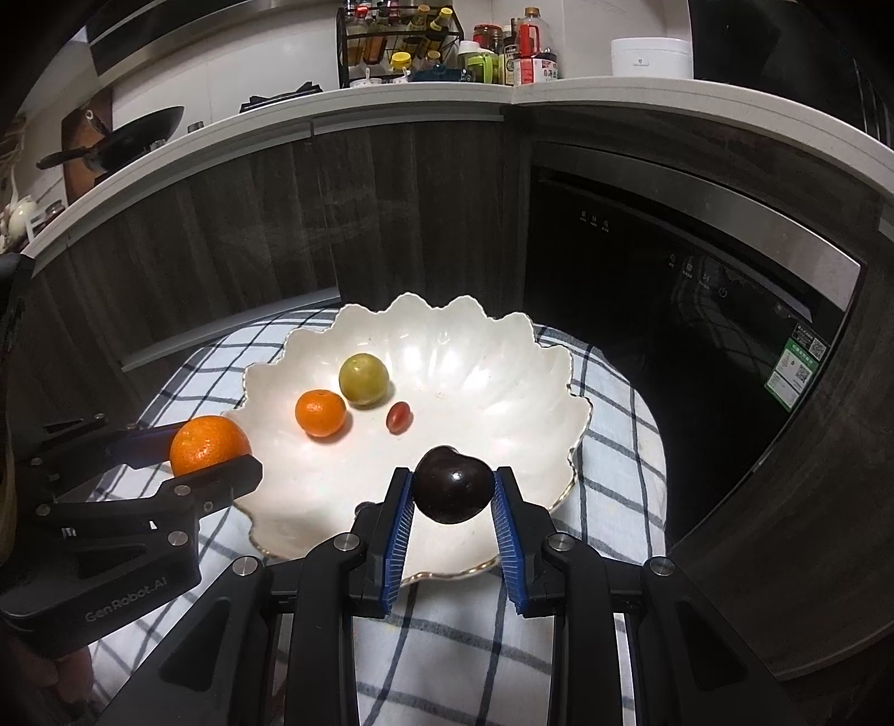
### To bring the orange at (206, 439) to the middle of the view, should the viewport pan right or left?
[A] left
[B] right
[A]

### If x were measured rightward from the left edge, which of the orange at (206, 439) and the image centre would have the higher x, the object or the centre?
[A] the centre
[B] the object
[A]

